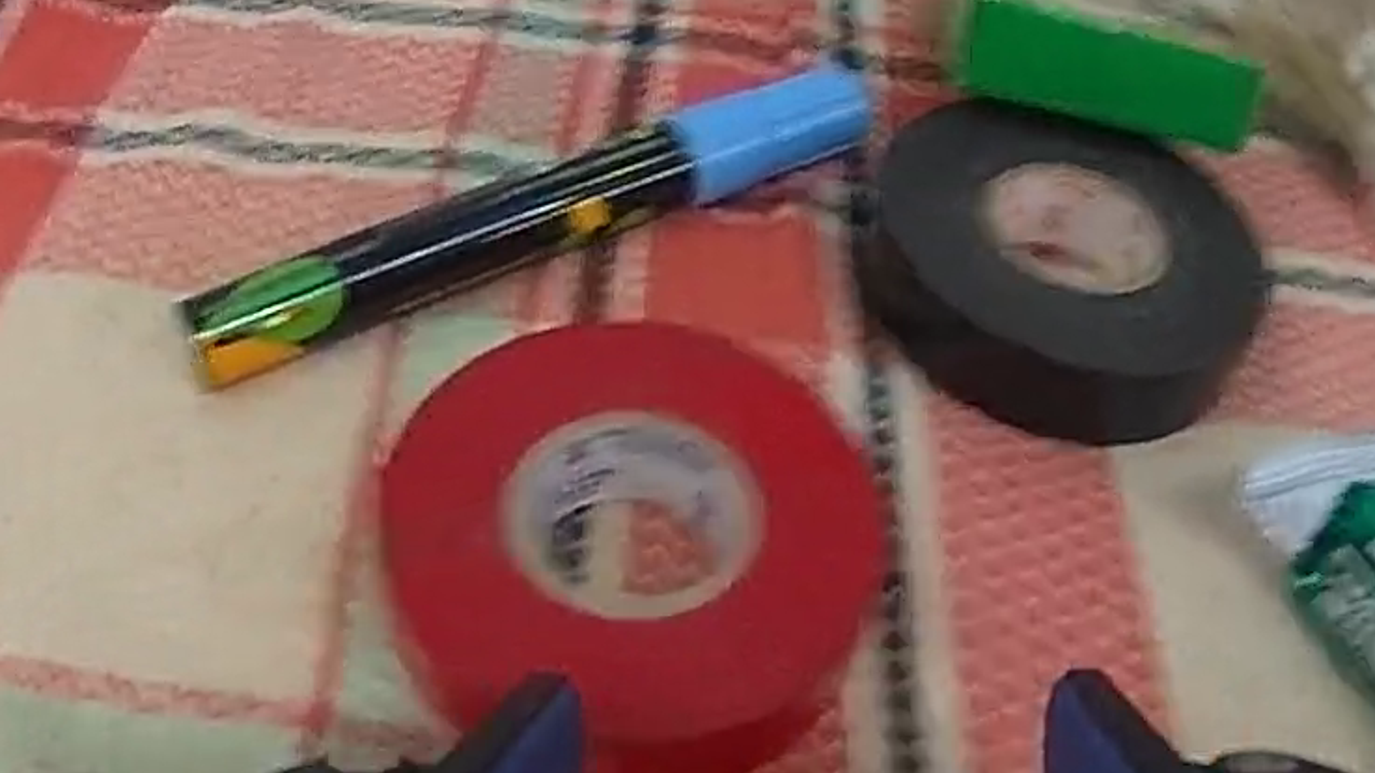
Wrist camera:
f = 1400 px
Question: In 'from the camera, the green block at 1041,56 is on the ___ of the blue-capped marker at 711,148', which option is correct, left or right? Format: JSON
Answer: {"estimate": "right"}

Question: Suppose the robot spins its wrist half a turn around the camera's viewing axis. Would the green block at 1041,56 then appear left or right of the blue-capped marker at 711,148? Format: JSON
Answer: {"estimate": "left"}

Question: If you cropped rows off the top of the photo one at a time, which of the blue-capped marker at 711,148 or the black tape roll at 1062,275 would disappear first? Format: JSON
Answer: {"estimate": "the blue-capped marker"}

